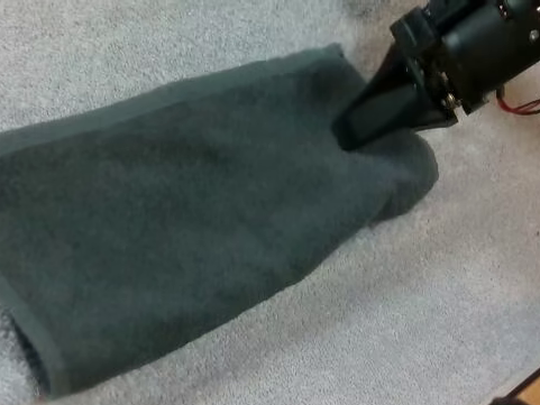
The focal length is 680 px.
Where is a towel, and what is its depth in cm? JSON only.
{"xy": [175, 223], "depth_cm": 38.7}
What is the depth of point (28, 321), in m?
0.33
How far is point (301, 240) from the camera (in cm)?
42.3
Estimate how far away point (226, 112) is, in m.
0.43
